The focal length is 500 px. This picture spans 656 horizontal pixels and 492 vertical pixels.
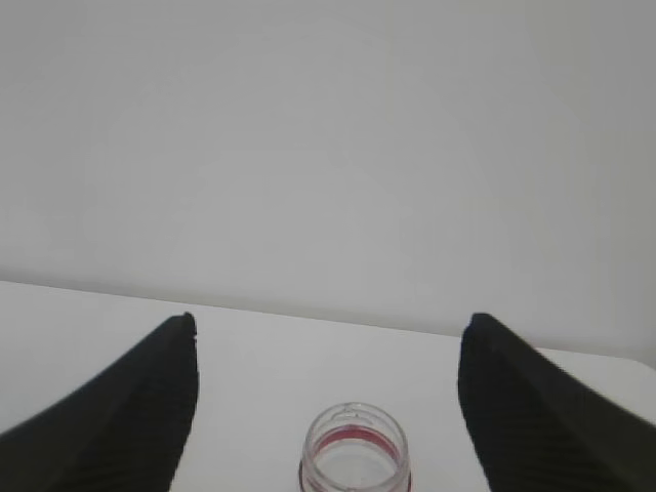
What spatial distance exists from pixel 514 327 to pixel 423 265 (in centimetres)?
11.4

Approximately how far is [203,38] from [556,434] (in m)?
0.410

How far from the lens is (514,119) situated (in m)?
0.406

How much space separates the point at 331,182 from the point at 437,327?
19.2 cm

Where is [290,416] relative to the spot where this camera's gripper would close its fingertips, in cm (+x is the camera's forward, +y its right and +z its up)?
(28.8, -3.1, -12.8)

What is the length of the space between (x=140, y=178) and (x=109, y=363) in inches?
6.86

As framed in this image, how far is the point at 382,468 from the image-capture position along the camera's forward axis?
147 mm

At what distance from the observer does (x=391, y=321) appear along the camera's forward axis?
53.0 centimetres

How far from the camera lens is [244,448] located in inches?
15.12

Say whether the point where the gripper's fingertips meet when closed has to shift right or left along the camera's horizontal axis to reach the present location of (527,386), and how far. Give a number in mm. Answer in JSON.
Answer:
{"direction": "right", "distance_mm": 34}

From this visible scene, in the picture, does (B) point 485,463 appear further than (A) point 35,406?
No

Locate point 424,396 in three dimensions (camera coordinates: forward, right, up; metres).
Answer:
(0.431, 0.081, -0.144)

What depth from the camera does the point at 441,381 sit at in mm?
445

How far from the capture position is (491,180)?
435 mm

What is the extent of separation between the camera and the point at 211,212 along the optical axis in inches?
19.68

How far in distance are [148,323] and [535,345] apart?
0.390 meters

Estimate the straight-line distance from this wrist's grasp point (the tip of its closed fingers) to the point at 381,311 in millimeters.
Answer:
412

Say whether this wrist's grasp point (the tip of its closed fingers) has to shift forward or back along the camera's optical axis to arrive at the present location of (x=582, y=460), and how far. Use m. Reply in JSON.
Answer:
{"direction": "back", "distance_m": 0.054}

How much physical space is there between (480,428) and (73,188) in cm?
50.6

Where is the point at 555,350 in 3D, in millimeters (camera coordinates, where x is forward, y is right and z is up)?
(488, 217, -118)

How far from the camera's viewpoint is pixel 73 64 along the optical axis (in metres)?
0.444

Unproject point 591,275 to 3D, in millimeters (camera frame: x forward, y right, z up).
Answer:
(462, 239, -43)

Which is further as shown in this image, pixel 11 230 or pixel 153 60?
pixel 11 230

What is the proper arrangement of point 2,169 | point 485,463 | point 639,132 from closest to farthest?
point 485,463 → point 639,132 → point 2,169

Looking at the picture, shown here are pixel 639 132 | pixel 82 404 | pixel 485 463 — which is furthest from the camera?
pixel 639 132

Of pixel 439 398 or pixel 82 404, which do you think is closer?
pixel 82 404

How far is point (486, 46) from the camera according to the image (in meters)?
0.383
